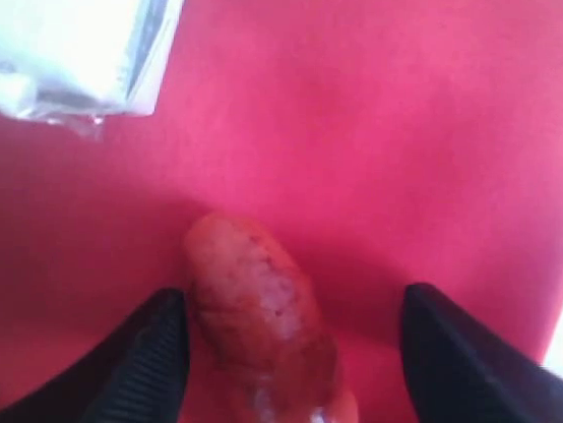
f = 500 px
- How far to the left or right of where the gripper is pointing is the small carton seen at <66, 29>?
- Left 0.036 meters
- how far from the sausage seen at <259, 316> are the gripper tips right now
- 0.017 meters
